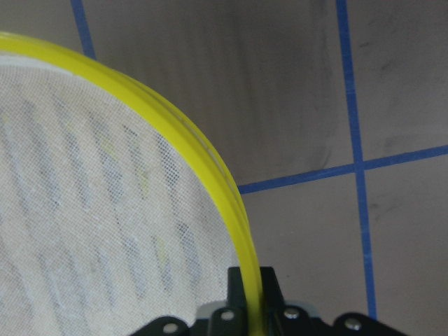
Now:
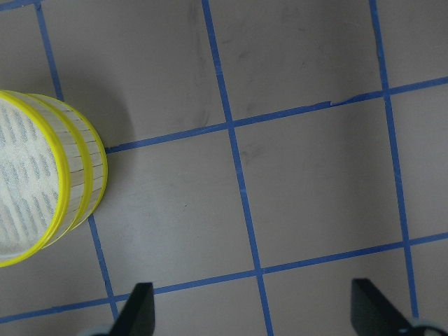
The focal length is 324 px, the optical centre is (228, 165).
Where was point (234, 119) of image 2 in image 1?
[365, 159]
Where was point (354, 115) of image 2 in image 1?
out of view
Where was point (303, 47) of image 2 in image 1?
out of view
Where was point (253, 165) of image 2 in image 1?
[384, 222]
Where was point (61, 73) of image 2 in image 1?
hidden
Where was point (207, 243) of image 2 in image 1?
hidden
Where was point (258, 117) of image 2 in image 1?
[399, 156]
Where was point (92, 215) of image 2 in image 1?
hidden
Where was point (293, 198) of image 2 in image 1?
[433, 264]
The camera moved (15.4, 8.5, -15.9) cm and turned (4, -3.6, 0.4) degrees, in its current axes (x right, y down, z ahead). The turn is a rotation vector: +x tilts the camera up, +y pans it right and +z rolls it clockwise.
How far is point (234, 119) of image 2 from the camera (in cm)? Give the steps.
Same point in image 1: (365, 159)
Lens distortion: small
Without the rotation = (365, 159) rotated by (-4, 3.6, -0.4) degrees = (390, 181)
Shift in x = 390 - 234 = 156 px
Pixels from centre = 390 - 228 = 162 px
Depth = (focal length × move right - pixels from centre × move ahead) / shift = (324 × 15.4 - 162 × (-15.9)) / 156 = (4989.6 - (-2575.8)) / 156 = 7565.4 / 156 = 48.5 cm
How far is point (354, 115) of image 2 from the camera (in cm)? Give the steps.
Same point in image 1: out of view, so can't triangulate
Depth by eye ≈ 48.2 cm
